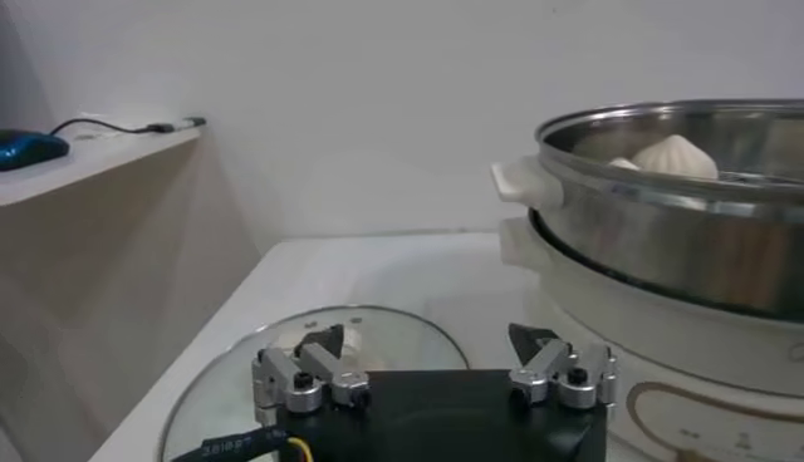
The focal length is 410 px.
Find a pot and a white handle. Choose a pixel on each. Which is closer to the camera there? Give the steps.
Pot: pixel (696, 240), depth ≈ 22.2 cm
White handle: pixel (529, 186), depth ≈ 30.4 cm
Comparison: 22.2 < 30.4
Closer: pot
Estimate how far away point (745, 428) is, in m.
0.249
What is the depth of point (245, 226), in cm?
73.4
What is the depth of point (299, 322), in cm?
49.4
